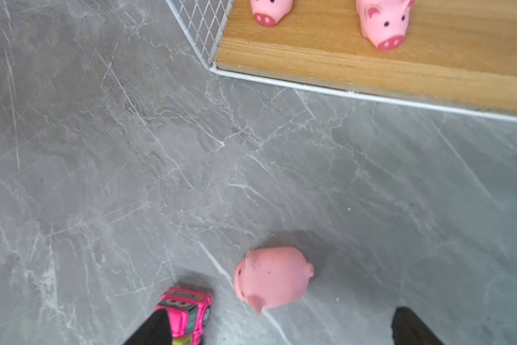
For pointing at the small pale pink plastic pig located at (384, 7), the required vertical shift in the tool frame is up.
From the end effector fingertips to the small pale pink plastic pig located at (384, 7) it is 18 cm.
